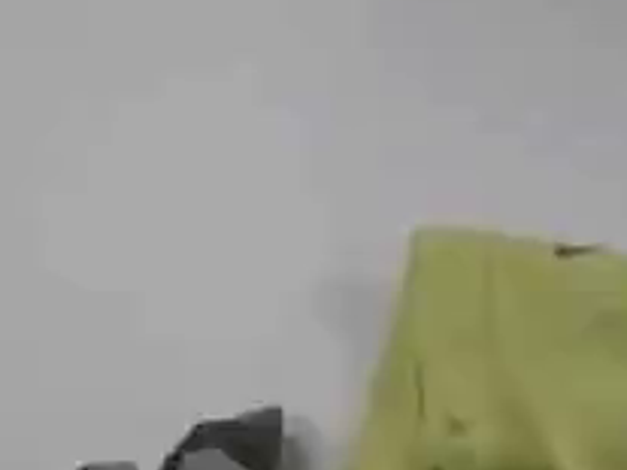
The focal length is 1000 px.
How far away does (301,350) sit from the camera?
264 mm

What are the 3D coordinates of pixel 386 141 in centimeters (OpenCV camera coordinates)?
(2.7, -3.4, 35.9)

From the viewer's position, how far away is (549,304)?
26.4 cm

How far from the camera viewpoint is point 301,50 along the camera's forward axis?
41.6cm

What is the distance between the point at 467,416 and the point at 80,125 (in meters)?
0.183

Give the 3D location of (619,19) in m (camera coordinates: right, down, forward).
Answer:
(0.151, -0.106, 0.475)

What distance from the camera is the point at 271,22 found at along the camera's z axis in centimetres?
43.7

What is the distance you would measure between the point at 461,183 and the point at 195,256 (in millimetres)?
98

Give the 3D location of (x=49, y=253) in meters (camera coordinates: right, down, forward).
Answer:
(-0.073, 0.005, 0.291)

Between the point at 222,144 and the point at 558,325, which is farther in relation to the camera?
the point at 222,144

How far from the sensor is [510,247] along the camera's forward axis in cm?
28.2

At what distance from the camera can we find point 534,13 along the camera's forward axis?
1.550 ft

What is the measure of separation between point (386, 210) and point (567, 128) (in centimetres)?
10.0

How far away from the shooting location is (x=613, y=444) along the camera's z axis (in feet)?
0.755

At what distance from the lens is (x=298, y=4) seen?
1.495 feet

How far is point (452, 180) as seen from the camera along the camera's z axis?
13.38 inches

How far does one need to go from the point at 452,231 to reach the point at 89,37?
0.193 meters

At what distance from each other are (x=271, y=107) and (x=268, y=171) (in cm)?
4.5

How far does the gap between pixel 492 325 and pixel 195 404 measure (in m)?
0.078
